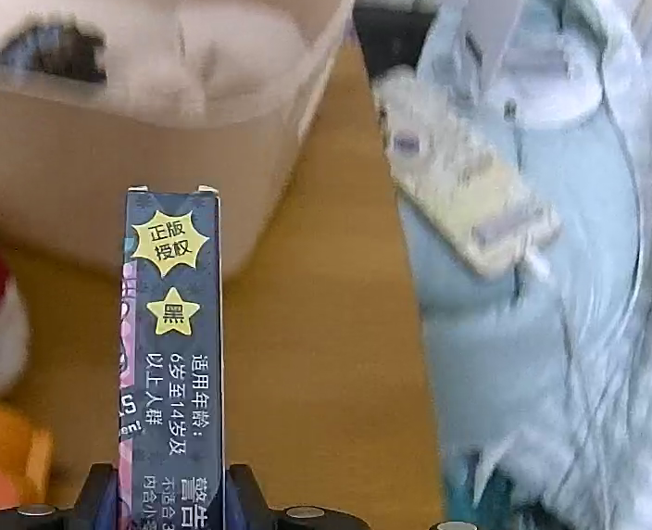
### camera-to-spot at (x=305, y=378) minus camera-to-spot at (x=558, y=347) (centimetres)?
-11.1 centimetres.

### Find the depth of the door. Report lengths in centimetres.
Can't see any door.

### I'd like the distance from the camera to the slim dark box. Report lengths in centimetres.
11.8 centimetres.

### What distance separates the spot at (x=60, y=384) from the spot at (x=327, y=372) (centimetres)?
11.3 centimetres.

